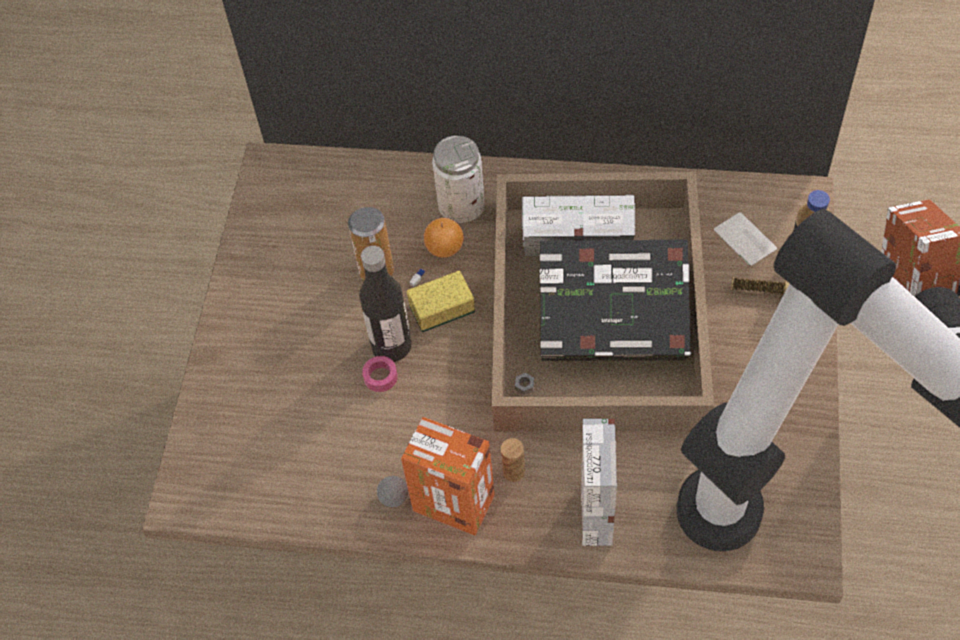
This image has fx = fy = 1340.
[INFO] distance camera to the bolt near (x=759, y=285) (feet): 6.5
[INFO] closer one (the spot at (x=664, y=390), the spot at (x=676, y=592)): spot at (x=664, y=390)
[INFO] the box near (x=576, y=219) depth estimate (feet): 6.4
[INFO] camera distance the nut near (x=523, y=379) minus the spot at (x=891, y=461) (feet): -2.4
